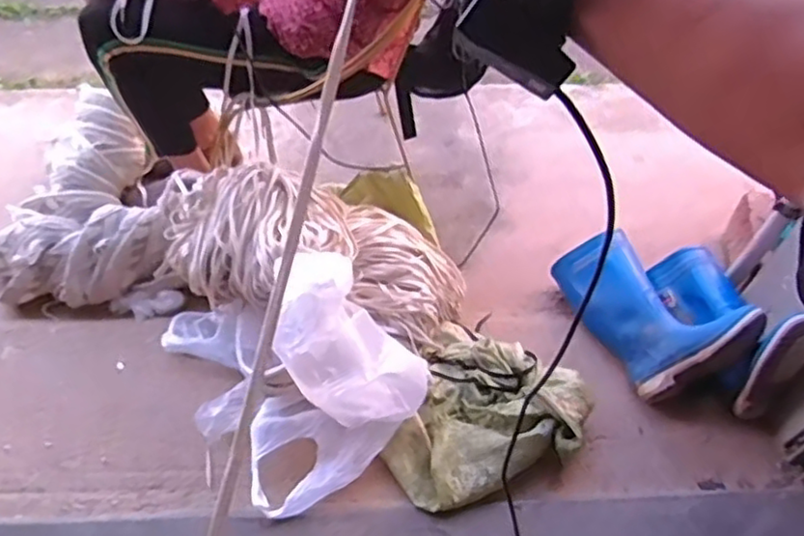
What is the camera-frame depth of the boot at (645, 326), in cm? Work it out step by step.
Edge pixels: (601, 234), (710, 374)
Actual size across the line of sight ≈ 30.9 cm
Size in pixels = √((710 − 601)² + (374 − 234)²) = 177 px
Focal length ≈ 670 px
Depth = focal length × actual size / size in pixels = 670 × 30.9 / 177 = 117.0 cm
